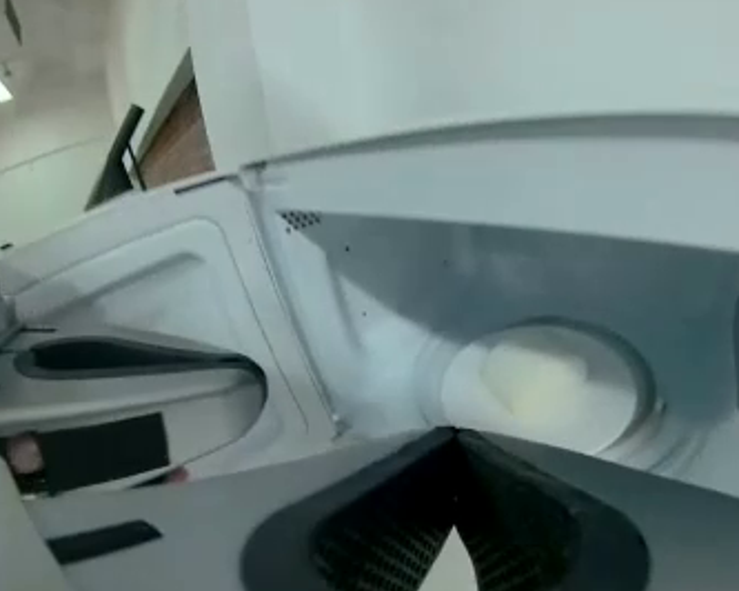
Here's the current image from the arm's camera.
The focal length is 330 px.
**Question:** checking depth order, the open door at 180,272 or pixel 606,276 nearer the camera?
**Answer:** the open door at 180,272

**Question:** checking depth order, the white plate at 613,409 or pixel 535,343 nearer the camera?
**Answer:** the white plate at 613,409

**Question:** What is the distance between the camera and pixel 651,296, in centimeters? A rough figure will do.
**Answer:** 26 cm

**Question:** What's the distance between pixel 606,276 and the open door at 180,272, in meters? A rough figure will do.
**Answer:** 0.38 m

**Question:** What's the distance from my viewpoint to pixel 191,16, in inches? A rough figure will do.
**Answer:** 25 in

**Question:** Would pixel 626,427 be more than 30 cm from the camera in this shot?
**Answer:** no

